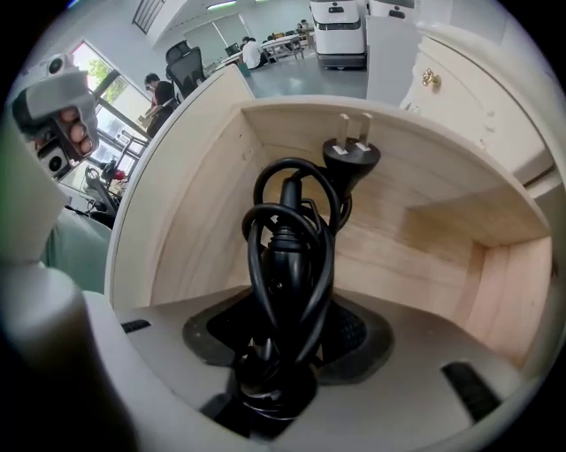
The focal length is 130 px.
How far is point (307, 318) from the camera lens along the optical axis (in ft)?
0.246
